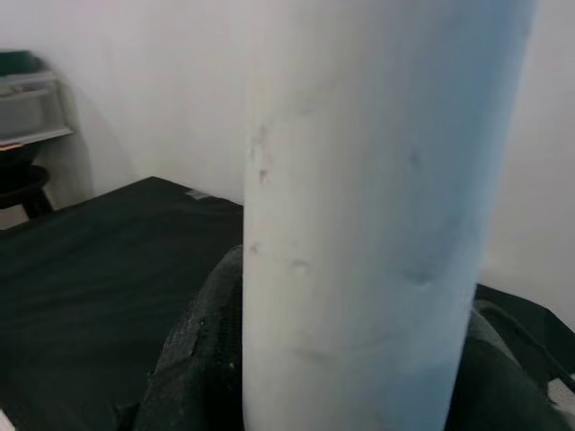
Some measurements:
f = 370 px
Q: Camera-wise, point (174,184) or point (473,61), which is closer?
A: Point (473,61).
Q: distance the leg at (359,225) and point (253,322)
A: 2.3 cm.
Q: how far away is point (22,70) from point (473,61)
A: 107.4 cm.
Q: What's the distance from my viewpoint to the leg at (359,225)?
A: 5.0 cm.
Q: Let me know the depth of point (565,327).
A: 47.5 cm.
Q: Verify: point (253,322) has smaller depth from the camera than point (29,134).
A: Yes.
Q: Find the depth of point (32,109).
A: 86.1 cm.
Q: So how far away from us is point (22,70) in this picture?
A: 83.6 cm.
